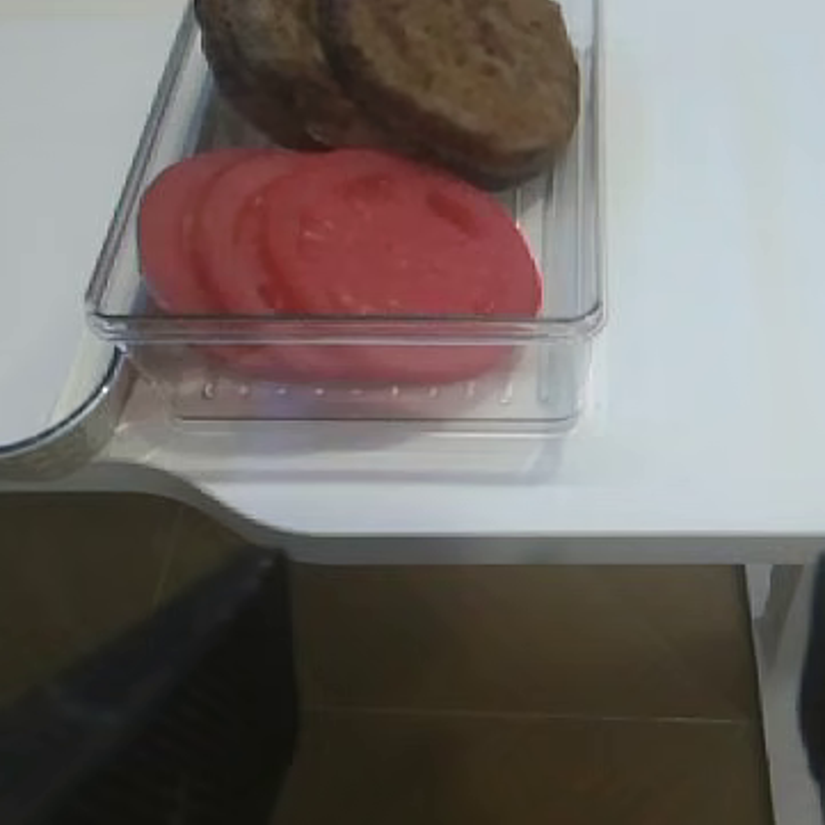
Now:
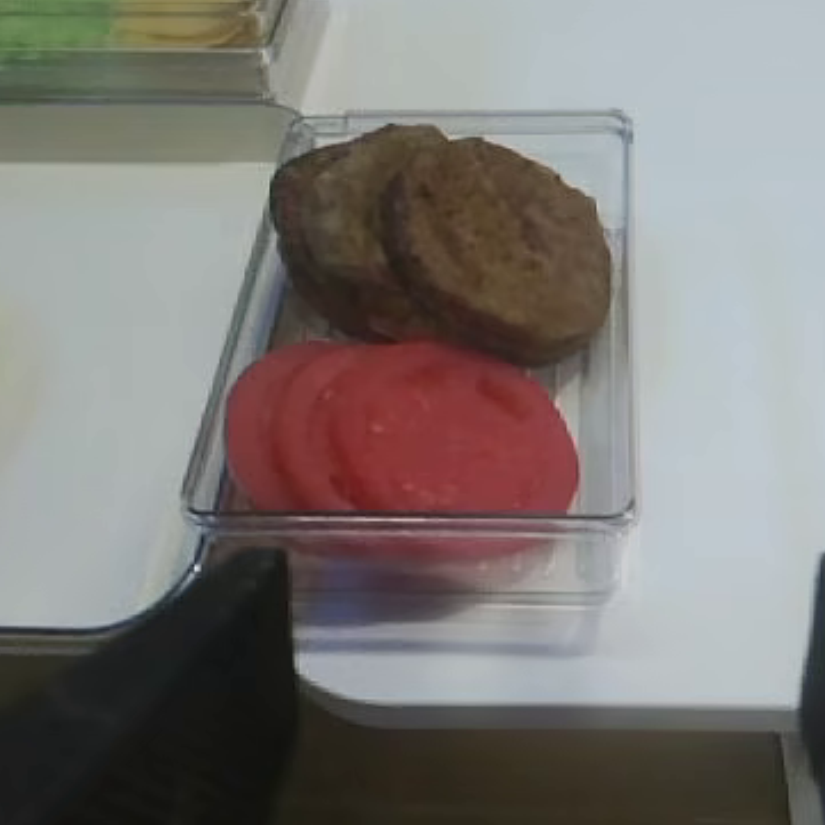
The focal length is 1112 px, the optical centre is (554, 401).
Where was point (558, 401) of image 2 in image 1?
[519, 222]
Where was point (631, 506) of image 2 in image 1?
[598, 307]
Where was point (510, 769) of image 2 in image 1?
[480, 671]
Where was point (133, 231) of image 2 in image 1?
[47, 50]
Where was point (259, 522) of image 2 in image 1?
[178, 330]
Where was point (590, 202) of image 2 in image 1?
[556, 7]
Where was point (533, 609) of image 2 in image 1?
[490, 436]
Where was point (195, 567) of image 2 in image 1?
[108, 383]
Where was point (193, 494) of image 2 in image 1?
[100, 299]
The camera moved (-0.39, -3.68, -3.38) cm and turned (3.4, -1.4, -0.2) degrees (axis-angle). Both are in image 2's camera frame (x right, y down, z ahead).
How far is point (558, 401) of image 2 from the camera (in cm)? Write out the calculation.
Same point in image 1: (519, 222)
Lens distortion: small
With the camera's turn undone = (519, 222) rotated by (-3.4, 1.4, 0.2) degrees = (547, 289)
Disparity in y = 289 - 401 = -112 px
Pixels from centre = 289 - 401 = -112 px
Depth = (focal length * move down - pixels from centre * move ahead) / disparity = (1112 * (-3.68) - (-112) * (-3.38)) / (-112) = (-4092.16 - 378.56) / (-112) = -4470.72 / (-112) = 39.9 cm
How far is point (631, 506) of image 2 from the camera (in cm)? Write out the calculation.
Same point in image 1: (598, 307)
Lens distortion: small
With the camera's turn undone = (598, 307) rotated by (-3.4, 1.4, 0.2) degrees = (625, 373)
Disparity in y = 373 - 506 = -133 px
Pixels from centre = 373 - 401 = -28 px
Depth = (focal length * move down - pixels from centre * move ahead) / disparity = (1112 * (-3.68) - (-28) * (-3.38)) / (-133) = (-4092.16 - 94.64) / (-133) = -4186.8 / (-133) = 31.5 cm
